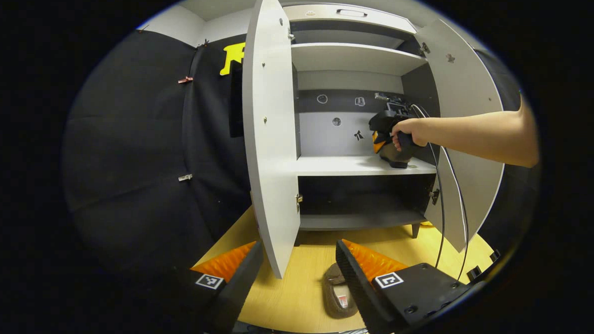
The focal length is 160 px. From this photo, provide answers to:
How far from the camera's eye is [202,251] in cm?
83.3

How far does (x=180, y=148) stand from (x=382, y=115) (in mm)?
1029

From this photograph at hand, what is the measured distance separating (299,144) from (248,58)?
18.71 inches

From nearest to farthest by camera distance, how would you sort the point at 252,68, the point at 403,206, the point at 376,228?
the point at 252,68 < the point at 376,228 < the point at 403,206

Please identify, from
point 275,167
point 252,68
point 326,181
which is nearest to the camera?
point 252,68

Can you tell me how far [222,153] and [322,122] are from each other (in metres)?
0.64

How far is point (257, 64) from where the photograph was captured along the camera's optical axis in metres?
0.17

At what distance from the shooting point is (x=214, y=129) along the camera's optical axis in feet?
2.86

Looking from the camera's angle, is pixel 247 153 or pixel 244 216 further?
pixel 244 216

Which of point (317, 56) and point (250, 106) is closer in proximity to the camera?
point (250, 106)

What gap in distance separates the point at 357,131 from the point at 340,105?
0.508 ft

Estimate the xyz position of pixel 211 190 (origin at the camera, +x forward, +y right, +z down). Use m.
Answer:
(0.935, -0.561, 0.170)

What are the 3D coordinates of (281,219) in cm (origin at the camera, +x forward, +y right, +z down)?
(28.8, -2.9, 11.2)

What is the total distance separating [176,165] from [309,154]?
0.77 metres

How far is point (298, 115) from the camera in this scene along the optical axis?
0.63 meters

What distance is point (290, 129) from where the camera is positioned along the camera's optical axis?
378 millimetres

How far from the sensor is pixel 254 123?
180 mm

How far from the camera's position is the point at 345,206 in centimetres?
58.3

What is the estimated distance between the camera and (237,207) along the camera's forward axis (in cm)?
100.3

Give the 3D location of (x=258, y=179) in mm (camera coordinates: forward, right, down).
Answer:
(194, -48, 17)

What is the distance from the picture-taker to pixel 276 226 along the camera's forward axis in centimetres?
25.2

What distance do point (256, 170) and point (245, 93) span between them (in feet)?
0.36

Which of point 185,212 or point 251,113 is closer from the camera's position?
point 251,113
